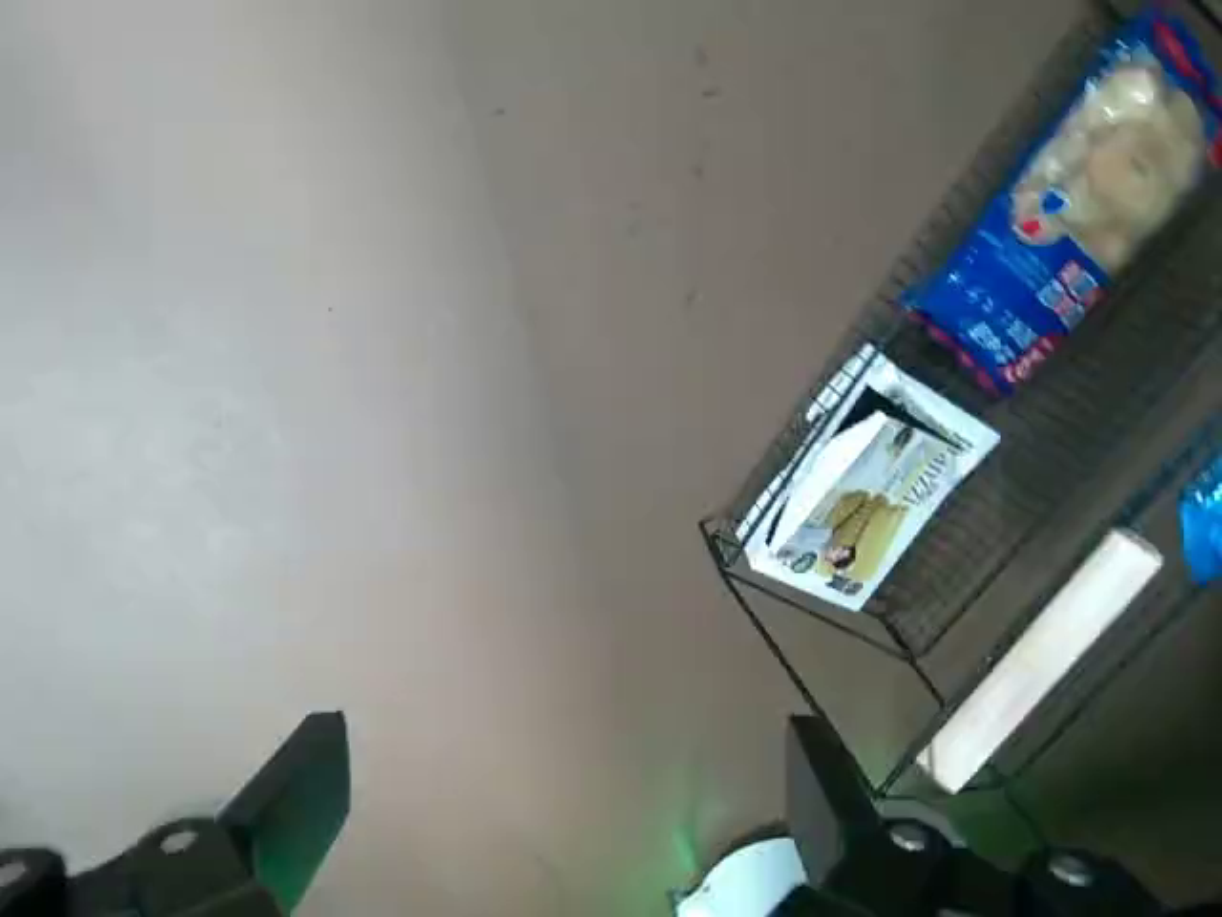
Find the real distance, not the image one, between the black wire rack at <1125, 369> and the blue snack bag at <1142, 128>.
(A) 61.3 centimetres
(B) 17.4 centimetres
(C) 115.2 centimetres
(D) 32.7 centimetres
B
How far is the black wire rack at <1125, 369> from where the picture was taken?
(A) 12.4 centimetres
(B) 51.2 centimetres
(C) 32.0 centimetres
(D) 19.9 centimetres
B
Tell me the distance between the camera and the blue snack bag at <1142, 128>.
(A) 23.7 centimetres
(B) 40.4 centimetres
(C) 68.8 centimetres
B
